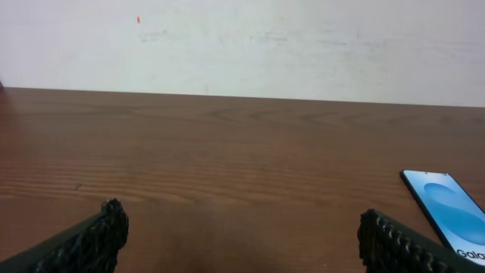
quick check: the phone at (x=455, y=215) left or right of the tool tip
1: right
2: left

1

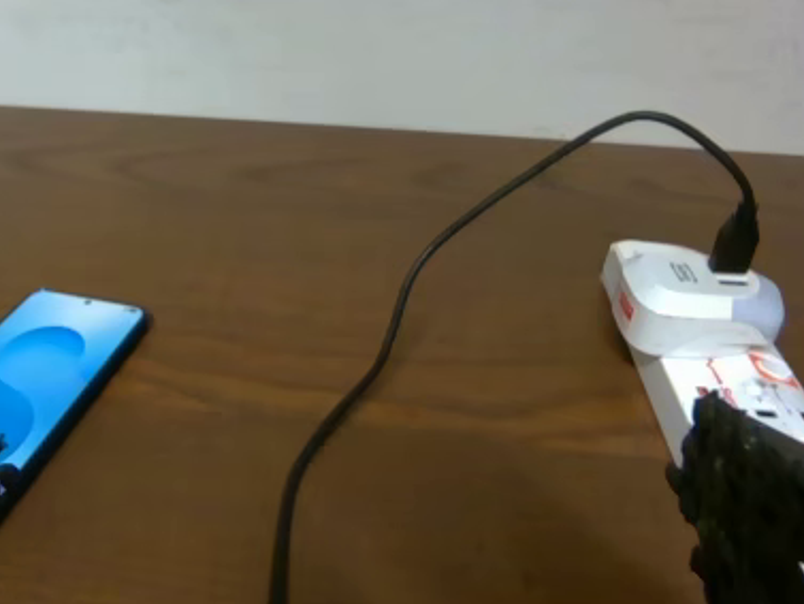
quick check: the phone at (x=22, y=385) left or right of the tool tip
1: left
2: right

1

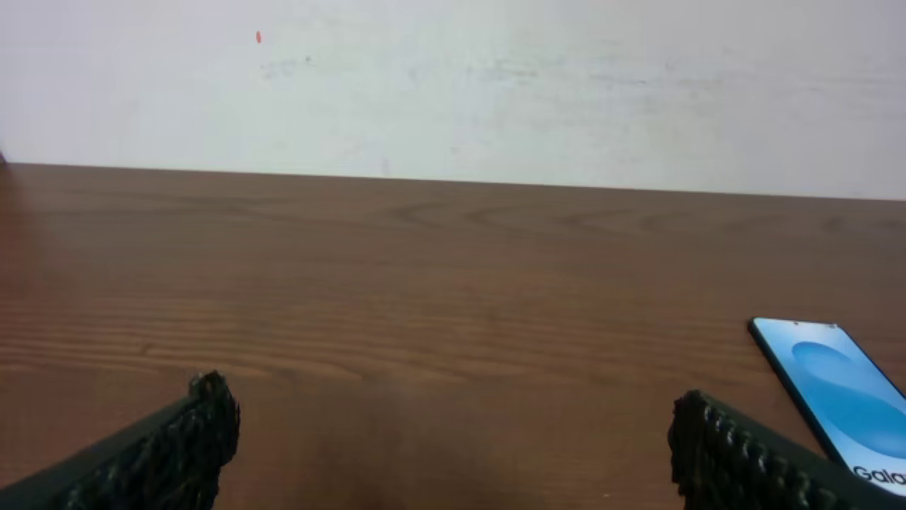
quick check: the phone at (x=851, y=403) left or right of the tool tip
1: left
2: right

2

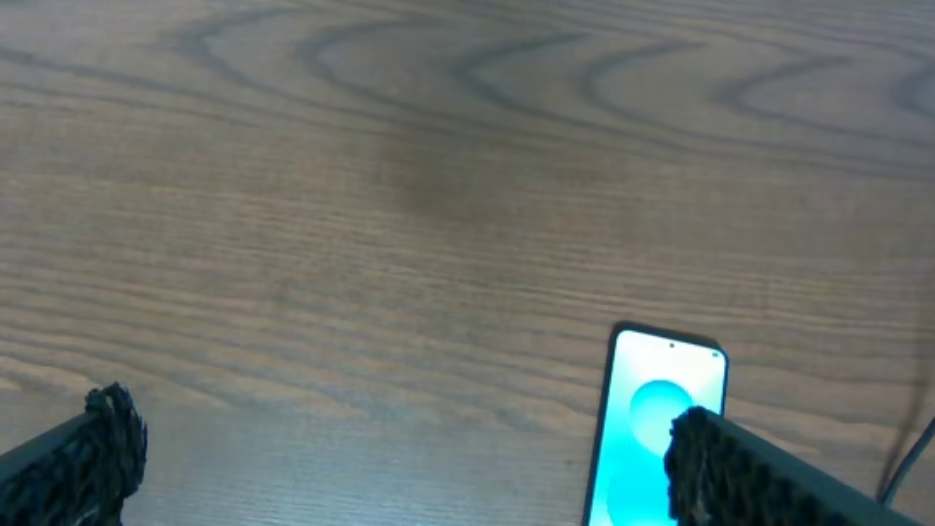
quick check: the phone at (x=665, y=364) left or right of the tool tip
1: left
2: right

2

